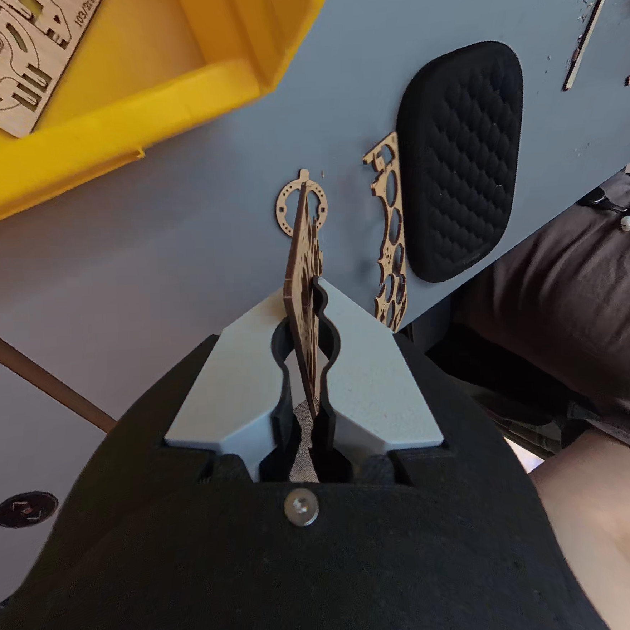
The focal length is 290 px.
(1) What depth does the camera see the spot at pixel x=47, y=492 at?
Solution: The spot at pixel x=47, y=492 has a depth from the camera of 0.216 m.
(2) Please report the distance between the lens and the wooden sheet remnant near x=390, y=233.
Solution: Looking through the camera, the wooden sheet remnant near x=390, y=233 is about 0.252 m away.
(3) Figure out whether the spot at pixel x=362, y=233 or the yellow bin near x=153, y=92 is nearer the camera.
Solution: For the yellow bin near x=153, y=92 versus the spot at pixel x=362, y=233, closer to the camera is the yellow bin near x=153, y=92.
